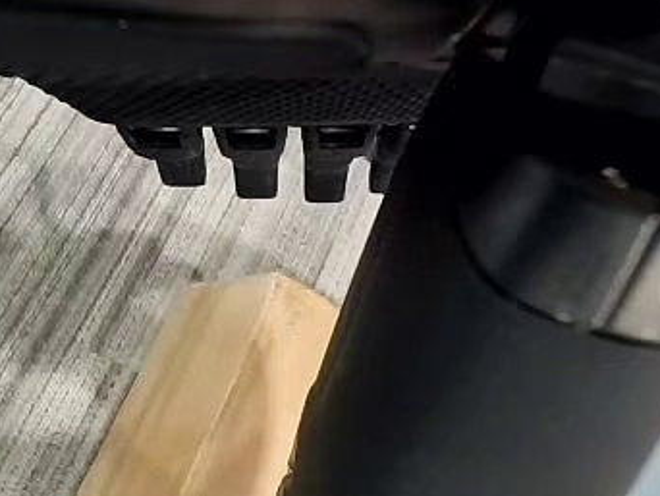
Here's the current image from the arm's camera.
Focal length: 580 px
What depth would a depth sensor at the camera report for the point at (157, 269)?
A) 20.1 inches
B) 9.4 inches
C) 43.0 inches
A
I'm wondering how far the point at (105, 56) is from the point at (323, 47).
1.0 inches
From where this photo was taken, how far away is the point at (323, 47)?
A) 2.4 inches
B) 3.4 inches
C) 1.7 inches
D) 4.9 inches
A
